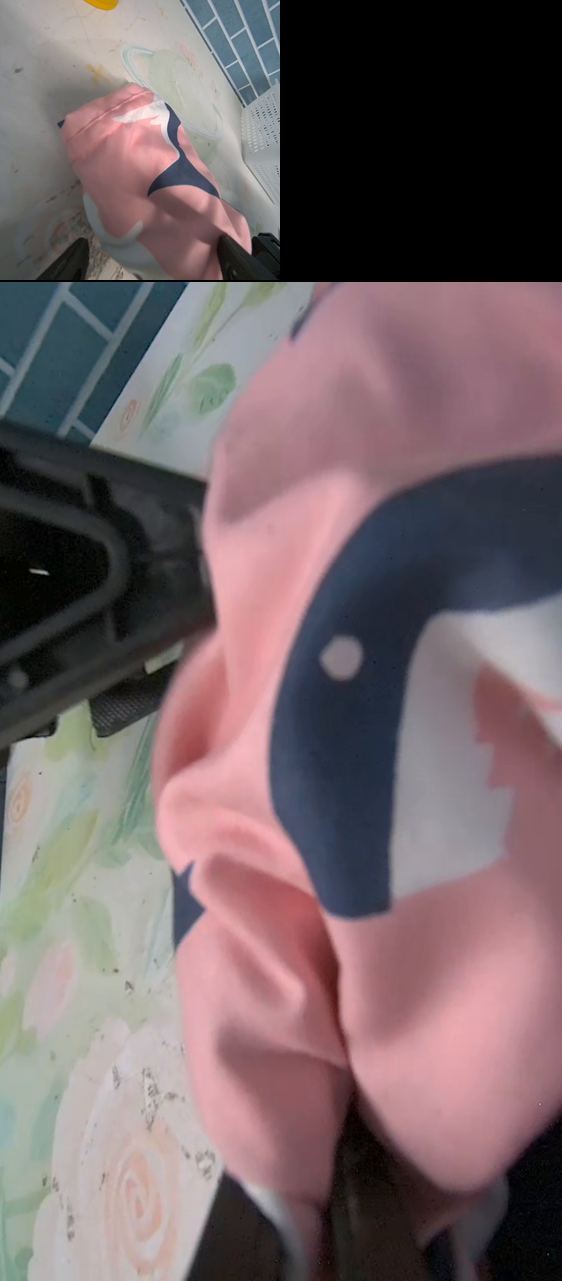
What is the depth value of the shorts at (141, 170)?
3.3 in
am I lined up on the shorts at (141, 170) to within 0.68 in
No
